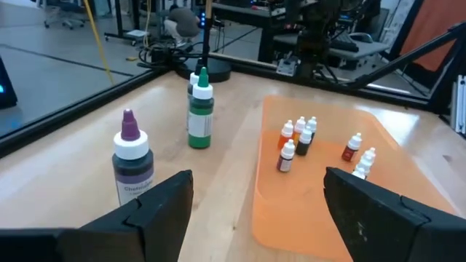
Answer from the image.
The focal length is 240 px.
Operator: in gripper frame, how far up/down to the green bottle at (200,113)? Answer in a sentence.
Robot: Go 0.031 metres down.
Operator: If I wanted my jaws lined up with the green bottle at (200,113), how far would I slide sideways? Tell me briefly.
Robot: 0.059 metres to the left.
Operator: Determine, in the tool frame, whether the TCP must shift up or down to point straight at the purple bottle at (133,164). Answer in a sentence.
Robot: It's down.
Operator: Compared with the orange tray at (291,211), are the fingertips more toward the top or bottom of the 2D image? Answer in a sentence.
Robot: The fingertips are nearer the top of the 2D image than the orange tray at (291,211).
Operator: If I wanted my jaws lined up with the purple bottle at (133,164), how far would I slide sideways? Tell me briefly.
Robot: 0.098 metres to the left.
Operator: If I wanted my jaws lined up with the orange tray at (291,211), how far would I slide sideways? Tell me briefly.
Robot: 0.039 metres to the right.
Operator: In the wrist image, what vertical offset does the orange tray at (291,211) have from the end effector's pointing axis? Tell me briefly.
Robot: 0.078 metres down.
